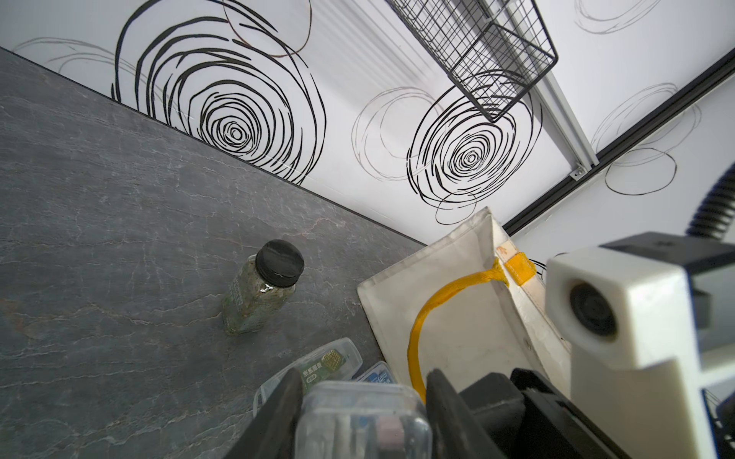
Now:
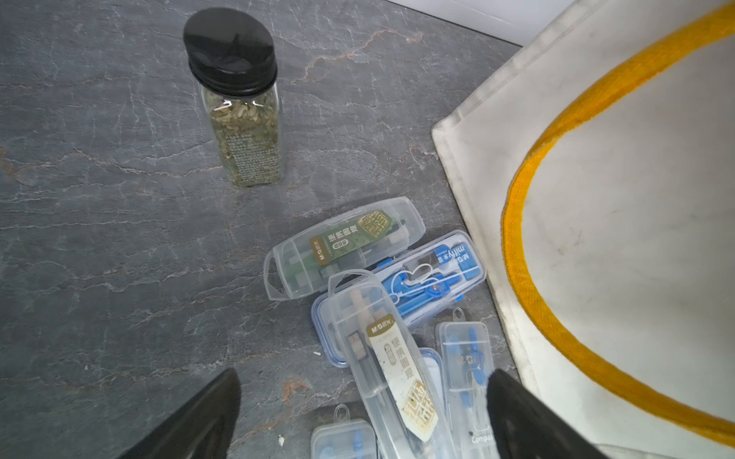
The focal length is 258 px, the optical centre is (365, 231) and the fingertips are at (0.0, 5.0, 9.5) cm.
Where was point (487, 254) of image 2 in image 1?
[399, 377]
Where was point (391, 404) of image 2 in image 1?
out of view
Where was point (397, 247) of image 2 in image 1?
[346, 377]
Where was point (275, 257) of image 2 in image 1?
[262, 394]
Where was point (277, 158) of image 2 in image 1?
[272, 314]
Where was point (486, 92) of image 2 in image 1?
[390, 272]
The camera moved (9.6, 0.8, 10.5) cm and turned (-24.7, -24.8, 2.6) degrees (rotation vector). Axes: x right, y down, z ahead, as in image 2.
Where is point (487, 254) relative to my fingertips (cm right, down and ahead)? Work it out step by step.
In image 1: (399, 377)
Lens distortion: small
With the camera's turn undone = (399, 377) rotated by (24.7, 24.8, -2.6) degrees = (520, 259)
Shift in x = 520 - 487 = 33 px
Pixels from centre = 520 - 365 = 155 px
Depth = (focal length * move right - pixels from centre * move ahead) / shift = (258 * 9.6 - 155 * 10.5) / 33 = (2476.8 - 1627.5) / 33 = 849.3 / 33 = 25.7 cm
Right of the camera ~ 12.3 cm
Down from the camera ~ 2.1 cm
Offset = (right, down, depth) - fingertips = (12.3, 2.1, 25.7) - (0.0, 5.0, 9.5) = (12.3, -2.9, 16.2) cm
If I closed now, would that point be between the fingertips? no
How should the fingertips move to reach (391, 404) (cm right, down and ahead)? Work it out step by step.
In image 1: out of view, so can't triangulate
Depth ~ 16.3 cm
Right of the camera ~ 1.7 cm
Down from the camera ~ 10.2 cm
Offset = (right, down, depth) - fingertips = (1.7, 10.2, 16.3) - (0.0, 5.0, 9.5) = (1.7, 5.2, 6.8) cm
If I closed now, would that point be between the fingertips? no
